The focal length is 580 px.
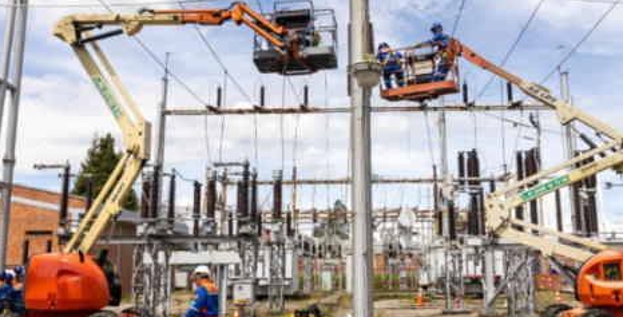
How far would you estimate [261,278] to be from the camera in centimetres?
2865

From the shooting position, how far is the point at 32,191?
37168 millimetres

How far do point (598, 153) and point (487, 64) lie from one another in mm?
3605

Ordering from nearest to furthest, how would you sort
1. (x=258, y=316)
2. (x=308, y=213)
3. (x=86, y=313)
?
1. (x=86, y=313)
2. (x=258, y=316)
3. (x=308, y=213)

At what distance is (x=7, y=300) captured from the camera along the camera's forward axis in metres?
14.6

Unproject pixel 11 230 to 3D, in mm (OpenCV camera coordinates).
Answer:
(-18409, 4452, 36994)

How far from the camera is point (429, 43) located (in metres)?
14.8

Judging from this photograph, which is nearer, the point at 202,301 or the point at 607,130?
the point at 202,301

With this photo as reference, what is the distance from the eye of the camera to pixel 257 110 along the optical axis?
28626 millimetres

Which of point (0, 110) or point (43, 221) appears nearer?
point (0, 110)

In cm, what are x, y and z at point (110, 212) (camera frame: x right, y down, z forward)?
(-463, 124, 1372)

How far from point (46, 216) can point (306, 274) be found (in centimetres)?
1649

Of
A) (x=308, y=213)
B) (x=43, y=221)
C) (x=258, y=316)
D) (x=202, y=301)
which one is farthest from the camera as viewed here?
(x=308, y=213)

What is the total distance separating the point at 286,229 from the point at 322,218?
1113 cm

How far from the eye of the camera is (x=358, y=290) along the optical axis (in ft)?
28.2

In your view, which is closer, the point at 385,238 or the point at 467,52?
the point at 467,52

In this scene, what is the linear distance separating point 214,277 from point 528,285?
13.1 m

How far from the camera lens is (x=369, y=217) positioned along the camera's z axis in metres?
8.70

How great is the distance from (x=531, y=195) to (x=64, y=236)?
1423 centimetres

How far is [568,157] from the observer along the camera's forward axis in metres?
23.4

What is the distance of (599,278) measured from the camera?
1260 cm

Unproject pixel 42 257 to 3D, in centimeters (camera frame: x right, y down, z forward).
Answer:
(-568, 210, 1266)

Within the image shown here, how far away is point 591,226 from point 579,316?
49.2 feet
